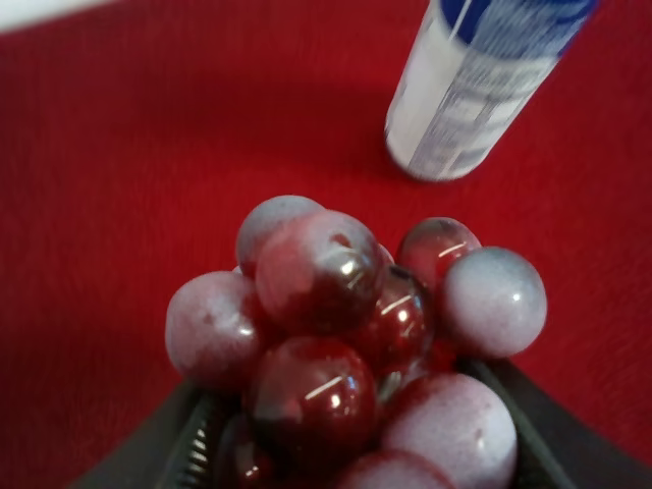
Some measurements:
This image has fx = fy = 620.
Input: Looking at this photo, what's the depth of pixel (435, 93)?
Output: 9.1 inches
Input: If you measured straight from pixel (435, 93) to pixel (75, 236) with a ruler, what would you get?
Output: 6.2 inches
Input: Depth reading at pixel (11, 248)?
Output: 10.1 inches
